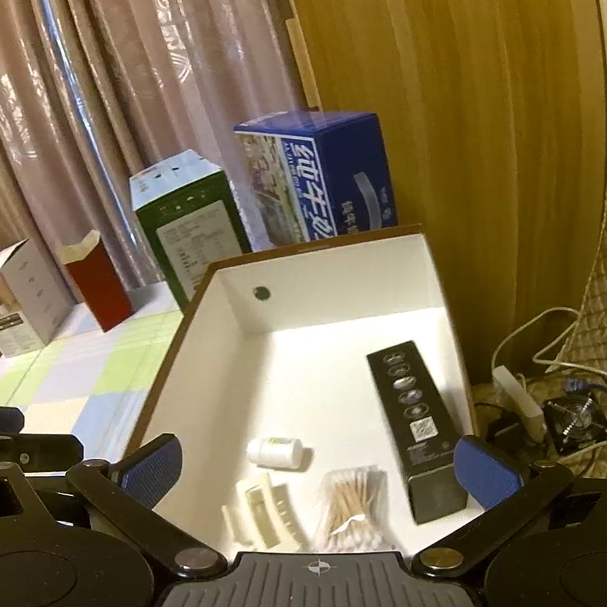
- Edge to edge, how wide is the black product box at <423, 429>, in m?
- About 0.043 m, judging by the image.
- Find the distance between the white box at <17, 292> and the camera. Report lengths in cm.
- Maybe 60.5 cm.
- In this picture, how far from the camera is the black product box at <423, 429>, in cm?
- 27.5 cm or so.
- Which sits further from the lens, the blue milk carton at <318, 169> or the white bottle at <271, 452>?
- It would be the blue milk carton.
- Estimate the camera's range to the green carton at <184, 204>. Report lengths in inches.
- Depth: 18.9 in.
